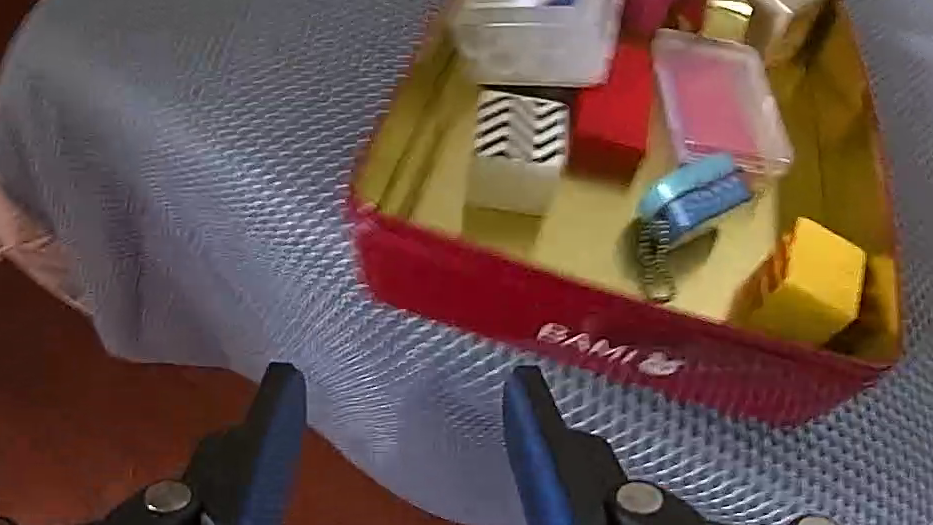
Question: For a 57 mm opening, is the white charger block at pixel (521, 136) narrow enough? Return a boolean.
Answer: True

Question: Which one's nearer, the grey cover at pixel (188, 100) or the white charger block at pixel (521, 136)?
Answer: The white charger block

